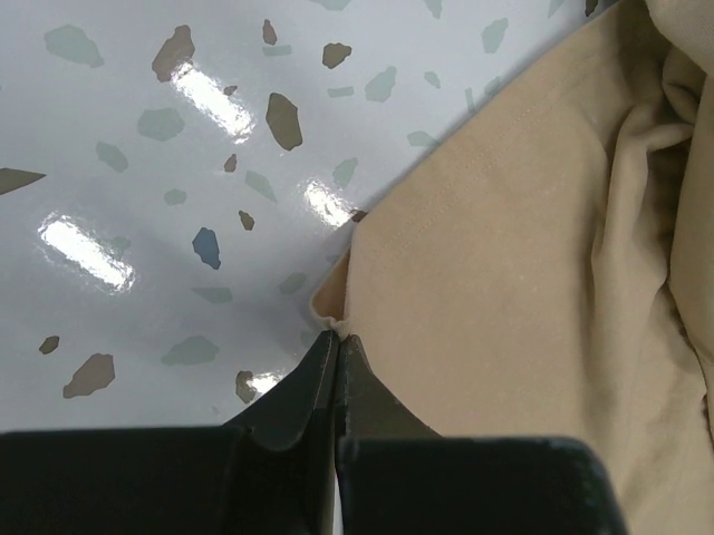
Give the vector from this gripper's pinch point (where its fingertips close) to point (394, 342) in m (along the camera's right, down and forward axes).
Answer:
(0.021, 0.007, 0.041)

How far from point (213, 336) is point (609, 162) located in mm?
197

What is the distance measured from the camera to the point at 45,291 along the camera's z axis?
0.149 m

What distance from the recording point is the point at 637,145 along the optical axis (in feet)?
0.635

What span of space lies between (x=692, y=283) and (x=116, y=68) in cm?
27.1

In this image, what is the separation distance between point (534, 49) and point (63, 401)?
0.239 meters

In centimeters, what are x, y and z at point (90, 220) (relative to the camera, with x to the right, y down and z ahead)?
(-9.5, -1.8, 15.0)

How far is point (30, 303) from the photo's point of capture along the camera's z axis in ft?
0.487

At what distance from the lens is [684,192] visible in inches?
8.05

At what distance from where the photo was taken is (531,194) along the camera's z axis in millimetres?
198

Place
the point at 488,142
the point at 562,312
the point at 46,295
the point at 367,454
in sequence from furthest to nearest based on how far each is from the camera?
the point at 562,312, the point at 488,142, the point at 46,295, the point at 367,454

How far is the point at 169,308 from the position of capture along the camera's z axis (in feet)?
0.532

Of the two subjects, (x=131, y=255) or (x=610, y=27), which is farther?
(x=610, y=27)

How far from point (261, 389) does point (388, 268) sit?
0.238 feet

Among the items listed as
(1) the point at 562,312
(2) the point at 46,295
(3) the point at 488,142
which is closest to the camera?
(2) the point at 46,295

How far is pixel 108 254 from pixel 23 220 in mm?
28

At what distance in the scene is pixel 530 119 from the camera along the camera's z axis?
19.2cm

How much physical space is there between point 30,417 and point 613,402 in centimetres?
25.6

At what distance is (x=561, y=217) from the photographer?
20.4 cm

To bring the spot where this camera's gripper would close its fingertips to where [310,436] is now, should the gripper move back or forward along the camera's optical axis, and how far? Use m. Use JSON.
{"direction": "back", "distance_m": 0.079}

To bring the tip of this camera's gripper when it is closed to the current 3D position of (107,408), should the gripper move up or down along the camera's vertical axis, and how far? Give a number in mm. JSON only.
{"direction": "down", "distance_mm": 27}

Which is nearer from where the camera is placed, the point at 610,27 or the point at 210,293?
the point at 210,293

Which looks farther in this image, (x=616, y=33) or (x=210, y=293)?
(x=616, y=33)

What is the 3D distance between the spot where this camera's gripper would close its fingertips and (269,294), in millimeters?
41

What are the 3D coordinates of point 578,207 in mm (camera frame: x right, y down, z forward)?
(102, -30, 206)

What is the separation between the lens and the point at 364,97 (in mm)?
173

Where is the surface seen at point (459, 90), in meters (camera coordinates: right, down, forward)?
(0.040, -0.077, 0.185)
